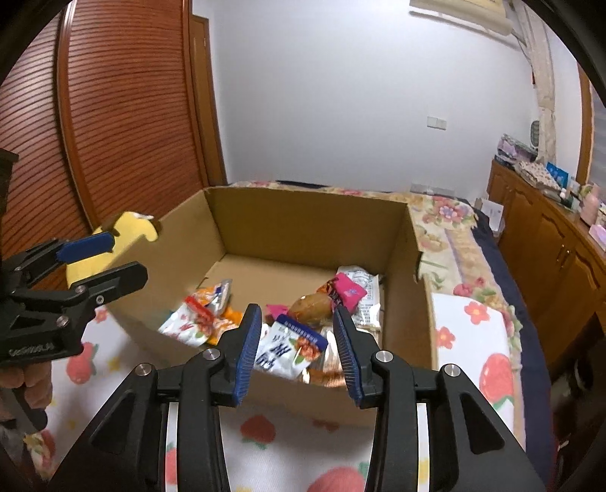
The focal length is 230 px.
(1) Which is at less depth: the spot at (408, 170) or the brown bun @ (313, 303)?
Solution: brown bun @ (313, 303)
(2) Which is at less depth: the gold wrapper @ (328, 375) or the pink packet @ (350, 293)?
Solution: gold wrapper
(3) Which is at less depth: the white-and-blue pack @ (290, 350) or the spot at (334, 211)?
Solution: white-and-blue pack @ (290, 350)
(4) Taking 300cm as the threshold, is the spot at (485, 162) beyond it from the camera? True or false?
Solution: False.
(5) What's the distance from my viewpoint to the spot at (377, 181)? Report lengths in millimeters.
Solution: 1907
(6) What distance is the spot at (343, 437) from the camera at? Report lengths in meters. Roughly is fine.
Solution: 0.16
